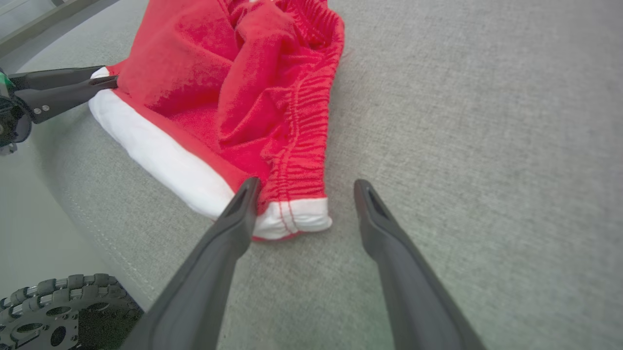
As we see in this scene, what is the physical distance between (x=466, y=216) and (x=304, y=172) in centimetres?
7.0

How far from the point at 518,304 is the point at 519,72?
4.71 inches

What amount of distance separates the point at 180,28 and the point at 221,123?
72 millimetres

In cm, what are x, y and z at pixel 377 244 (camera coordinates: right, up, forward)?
(2.2, -2.4, 7.8)

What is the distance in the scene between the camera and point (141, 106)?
0.168 m

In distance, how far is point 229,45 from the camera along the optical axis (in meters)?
0.143

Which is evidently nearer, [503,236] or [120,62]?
[503,236]

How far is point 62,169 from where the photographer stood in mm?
162

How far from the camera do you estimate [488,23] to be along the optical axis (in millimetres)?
153

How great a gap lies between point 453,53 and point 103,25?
1.245 ft

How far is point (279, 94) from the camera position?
0.389ft

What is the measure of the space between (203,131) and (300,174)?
8.5cm

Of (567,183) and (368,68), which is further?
(368,68)

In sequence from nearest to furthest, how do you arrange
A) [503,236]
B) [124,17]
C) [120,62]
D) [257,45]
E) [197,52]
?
[503,236]
[257,45]
[197,52]
[120,62]
[124,17]

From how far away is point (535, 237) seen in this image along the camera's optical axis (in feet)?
0.288

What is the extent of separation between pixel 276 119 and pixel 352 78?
0.058 m

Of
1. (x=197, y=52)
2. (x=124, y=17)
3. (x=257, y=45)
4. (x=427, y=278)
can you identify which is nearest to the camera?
(x=427, y=278)

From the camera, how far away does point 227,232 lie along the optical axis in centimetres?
7.7

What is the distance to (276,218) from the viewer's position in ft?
0.335

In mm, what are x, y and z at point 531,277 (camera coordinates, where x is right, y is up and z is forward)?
(80, -39, 82)

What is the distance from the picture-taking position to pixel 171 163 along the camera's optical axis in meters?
0.135

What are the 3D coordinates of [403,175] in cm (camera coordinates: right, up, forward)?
(4.4, -0.2, 11.1)
